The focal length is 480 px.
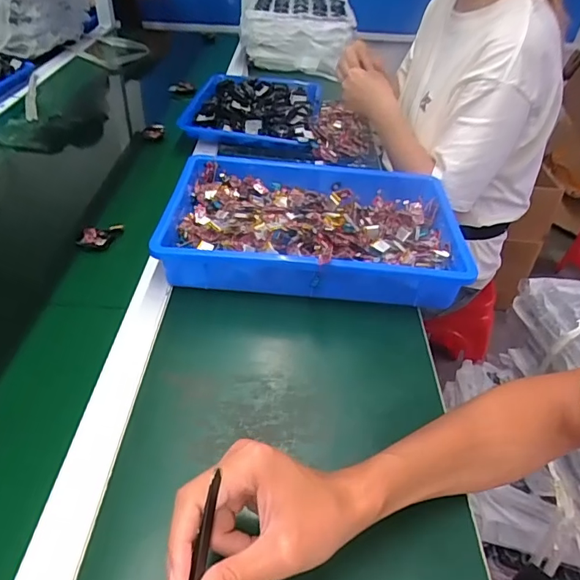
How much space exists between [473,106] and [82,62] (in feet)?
3.197

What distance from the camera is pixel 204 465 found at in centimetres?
41.1

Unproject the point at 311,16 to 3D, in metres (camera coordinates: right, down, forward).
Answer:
(0.057, -0.715, 1.257)

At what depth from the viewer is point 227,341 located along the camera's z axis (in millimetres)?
525

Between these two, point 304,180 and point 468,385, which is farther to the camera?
point 468,385

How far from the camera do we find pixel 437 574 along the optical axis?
0.360 metres

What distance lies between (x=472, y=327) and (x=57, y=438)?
0.895 metres

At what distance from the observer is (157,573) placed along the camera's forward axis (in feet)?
1.183

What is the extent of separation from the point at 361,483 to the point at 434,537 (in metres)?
0.096

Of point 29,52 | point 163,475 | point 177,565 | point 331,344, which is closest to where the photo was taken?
point 177,565

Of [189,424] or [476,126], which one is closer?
[189,424]

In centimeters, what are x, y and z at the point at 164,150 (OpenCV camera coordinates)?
(-23.1, -25.7, 88.7)

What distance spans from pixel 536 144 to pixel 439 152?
15.9 centimetres

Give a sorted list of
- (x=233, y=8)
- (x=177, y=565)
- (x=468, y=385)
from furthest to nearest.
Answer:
1. (x=233, y=8)
2. (x=468, y=385)
3. (x=177, y=565)

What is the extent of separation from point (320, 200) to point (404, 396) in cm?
28.2

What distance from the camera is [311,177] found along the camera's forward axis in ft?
2.371

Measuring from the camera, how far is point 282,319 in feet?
1.848

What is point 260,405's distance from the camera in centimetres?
45.7

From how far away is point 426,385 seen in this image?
49.5 centimetres

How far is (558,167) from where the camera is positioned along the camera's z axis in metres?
1.854

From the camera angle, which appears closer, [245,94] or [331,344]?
[331,344]

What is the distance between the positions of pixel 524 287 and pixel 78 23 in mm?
1331

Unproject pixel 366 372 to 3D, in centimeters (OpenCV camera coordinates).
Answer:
(8.0, 8.6, 50.4)
